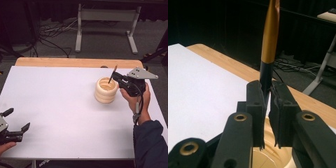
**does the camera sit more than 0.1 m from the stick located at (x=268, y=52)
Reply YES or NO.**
NO.

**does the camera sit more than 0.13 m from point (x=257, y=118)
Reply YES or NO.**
NO.

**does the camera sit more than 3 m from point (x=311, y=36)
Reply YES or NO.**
NO.

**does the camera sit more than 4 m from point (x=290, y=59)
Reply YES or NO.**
NO.

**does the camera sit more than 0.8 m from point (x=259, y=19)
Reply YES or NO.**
YES.

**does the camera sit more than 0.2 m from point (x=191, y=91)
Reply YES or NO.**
YES.

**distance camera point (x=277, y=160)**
Roughly 0.252 m.

